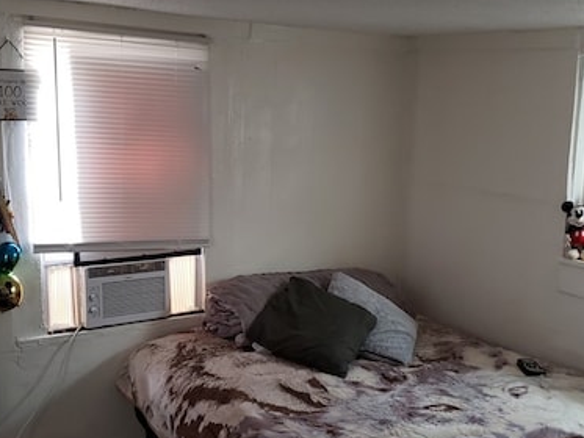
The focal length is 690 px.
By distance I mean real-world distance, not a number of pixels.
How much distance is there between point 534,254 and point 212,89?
1.68 metres

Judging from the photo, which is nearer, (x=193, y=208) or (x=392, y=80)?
(x=193, y=208)

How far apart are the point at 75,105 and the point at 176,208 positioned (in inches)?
25.6

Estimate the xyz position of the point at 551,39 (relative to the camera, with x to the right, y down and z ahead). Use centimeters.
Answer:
(113, -78, 318)

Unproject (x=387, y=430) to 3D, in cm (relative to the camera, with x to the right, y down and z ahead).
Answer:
(33, 73, 241)

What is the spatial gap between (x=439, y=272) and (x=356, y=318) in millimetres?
893

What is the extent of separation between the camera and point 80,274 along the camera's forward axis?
299 centimetres

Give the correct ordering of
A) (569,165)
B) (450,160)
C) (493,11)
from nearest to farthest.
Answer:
1. (493,11)
2. (569,165)
3. (450,160)

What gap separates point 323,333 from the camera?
118 inches

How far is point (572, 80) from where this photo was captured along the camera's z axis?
10.2ft

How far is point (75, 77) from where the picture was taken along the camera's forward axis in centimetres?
286

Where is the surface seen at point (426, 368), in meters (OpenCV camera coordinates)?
(0.58, 0.65, 3.06)

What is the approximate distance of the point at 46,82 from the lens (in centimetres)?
280

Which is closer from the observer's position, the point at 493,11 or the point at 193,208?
the point at 493,11

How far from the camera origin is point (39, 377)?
2.93 meters

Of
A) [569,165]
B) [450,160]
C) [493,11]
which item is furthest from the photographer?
[450,160]

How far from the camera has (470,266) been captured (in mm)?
3650

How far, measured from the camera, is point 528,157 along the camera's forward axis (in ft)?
10.9

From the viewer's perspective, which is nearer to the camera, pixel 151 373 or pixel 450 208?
pixel 151 373

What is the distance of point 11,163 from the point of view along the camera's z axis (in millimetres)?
2755

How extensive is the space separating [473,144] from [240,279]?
53.4 inches

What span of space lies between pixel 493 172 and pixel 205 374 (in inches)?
68.4

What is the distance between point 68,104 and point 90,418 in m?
1.42
